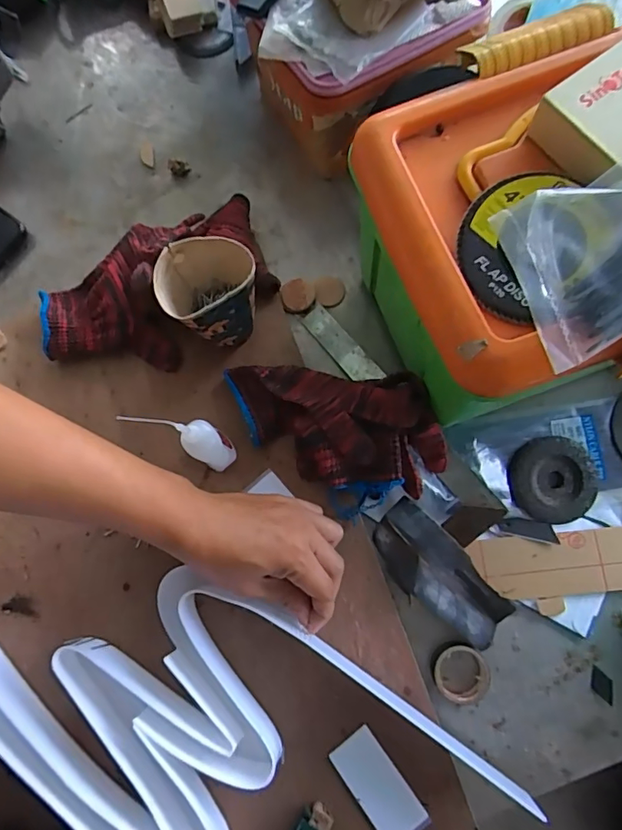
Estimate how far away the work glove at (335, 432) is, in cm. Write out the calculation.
Edges: (251, 438), (444, 438)
Real size ≈ 17.0 cm
Apparent size = 444 - 251 = 193 px
Focal length ≈ 500 px
Depth = focal length · real size / apparent size = 500 · 17.0 / 193 = 44.0 cm
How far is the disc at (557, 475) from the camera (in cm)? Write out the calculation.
Edges: (507, 480), (597, 480)
Real size ≈ 8.1 cm
Apparent size = 597 - 507 = 90 px
Depth = focal length · real size / apparent size = 500 · 8.1 / 90 = 45.0 cm
